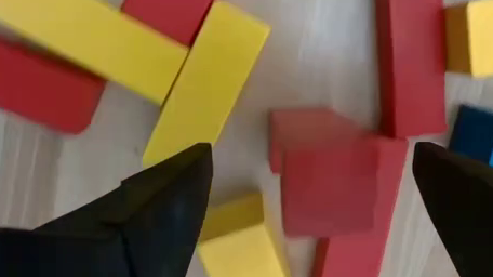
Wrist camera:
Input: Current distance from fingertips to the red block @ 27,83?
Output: 4.6 in
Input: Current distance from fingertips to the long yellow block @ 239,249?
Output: 2.4 in
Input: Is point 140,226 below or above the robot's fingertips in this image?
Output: below
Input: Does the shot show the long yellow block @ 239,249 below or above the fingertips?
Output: below
